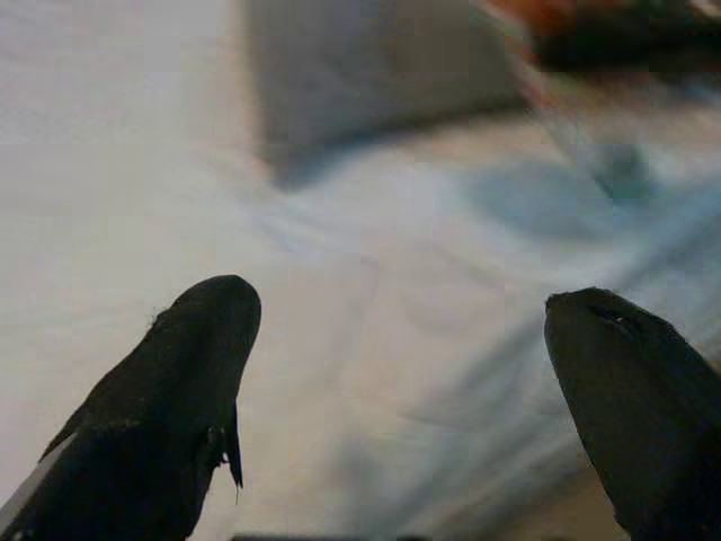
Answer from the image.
Query: The point at [518, 236] nearer to the lens than the point at [263, 168]?
Result: yep
Query: The point at [411, 251] nearer to the lens than the point at [204, 194]?
Result: yep
Query: The point at [391, 289] nearer to the lens than the point at [612, 310]?
Result: nope
